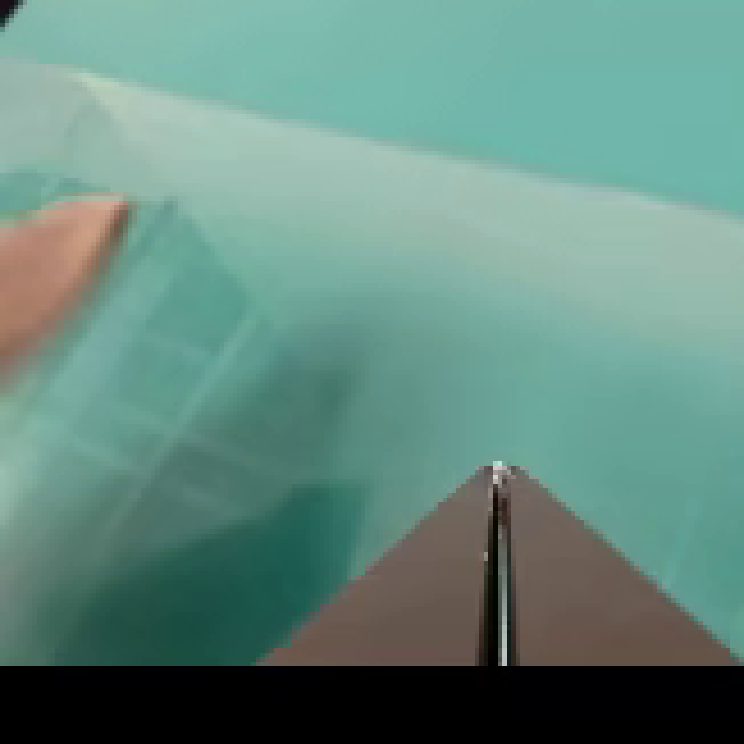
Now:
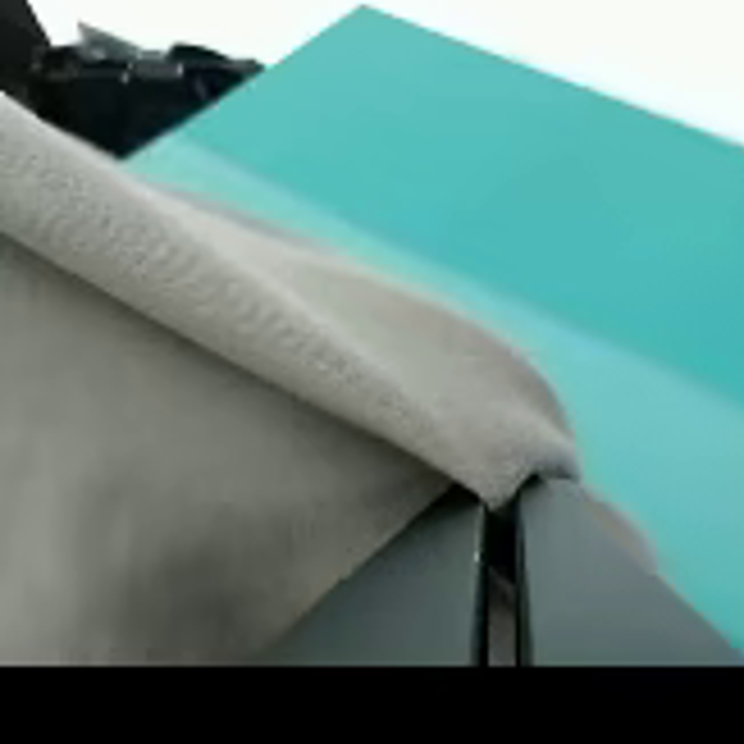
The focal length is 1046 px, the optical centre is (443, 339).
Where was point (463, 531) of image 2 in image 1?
on the gripper
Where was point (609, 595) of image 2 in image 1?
on the gripper
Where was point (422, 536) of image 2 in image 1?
on the gripper
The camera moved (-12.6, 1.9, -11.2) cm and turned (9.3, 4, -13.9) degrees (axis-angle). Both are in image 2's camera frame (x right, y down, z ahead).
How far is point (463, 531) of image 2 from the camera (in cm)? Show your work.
Match in image 1: it moves with the camera, so can't triangulate
Estimated depth: about 13.9 cm
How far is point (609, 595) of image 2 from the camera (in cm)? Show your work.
Match in image 1: it moves with the camera, so can't triangulate
Estimated depth: about 11.7 cm
